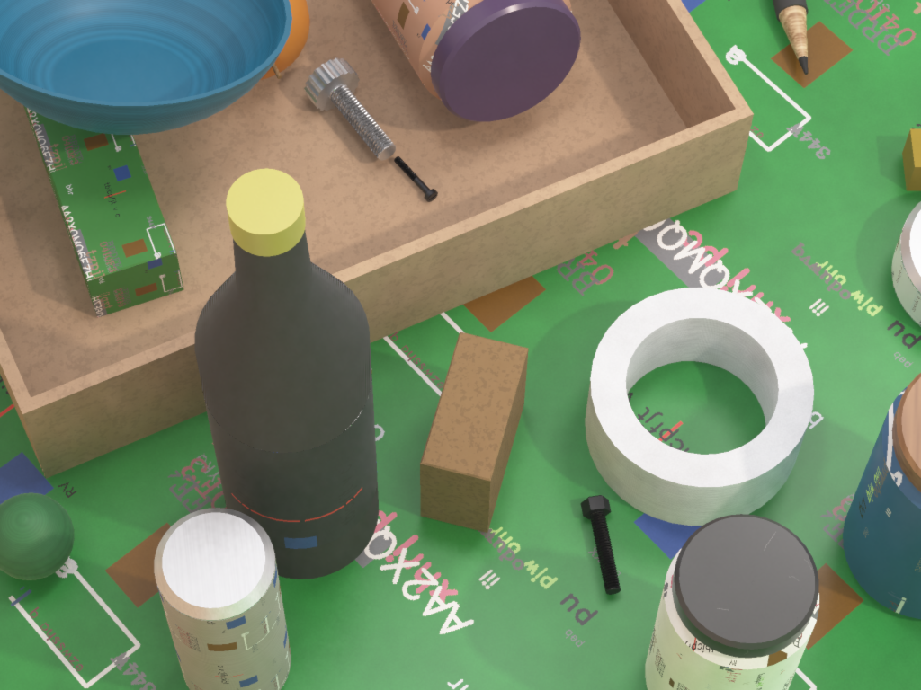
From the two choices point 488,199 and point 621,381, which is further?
point 488,199

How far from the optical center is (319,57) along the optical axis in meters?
1.287

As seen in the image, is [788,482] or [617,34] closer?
[788,482]

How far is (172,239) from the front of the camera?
4.041 ft

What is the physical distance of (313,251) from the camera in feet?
4.033

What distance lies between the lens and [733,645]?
0.995m

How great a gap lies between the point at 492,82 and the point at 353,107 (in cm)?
8.5

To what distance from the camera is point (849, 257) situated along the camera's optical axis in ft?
4.049

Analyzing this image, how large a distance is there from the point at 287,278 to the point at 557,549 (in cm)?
29.0

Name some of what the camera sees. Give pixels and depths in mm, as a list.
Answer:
- box (473,431): 1112 mm
- bottle (290,386): 971 mm

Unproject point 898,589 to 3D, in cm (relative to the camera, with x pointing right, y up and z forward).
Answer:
(21.1, -11.8, 111.3)

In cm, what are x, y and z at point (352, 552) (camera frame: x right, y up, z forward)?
(-5.4, -10.3, 114.0)

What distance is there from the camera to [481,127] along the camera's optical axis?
126.7 centimetres

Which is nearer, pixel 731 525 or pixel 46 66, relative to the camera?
pixel 731 525

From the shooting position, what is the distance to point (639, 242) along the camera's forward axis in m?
1.237

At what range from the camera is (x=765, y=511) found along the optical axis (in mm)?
1165

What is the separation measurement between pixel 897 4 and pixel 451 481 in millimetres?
413

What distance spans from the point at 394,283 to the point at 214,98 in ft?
0.427
